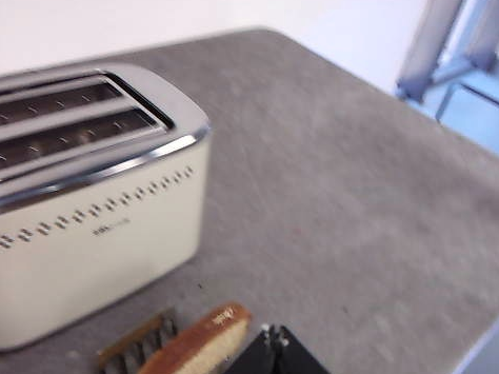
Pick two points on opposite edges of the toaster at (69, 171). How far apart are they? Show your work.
Physical size ≈ 23.7 cm
Opposite edges: (64, 68), (77, 319)
Size in the image = √((77 − 64)² + (319 − 68)²) = 251 px
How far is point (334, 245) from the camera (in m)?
0.621
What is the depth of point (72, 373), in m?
0.437
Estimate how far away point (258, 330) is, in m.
0.507
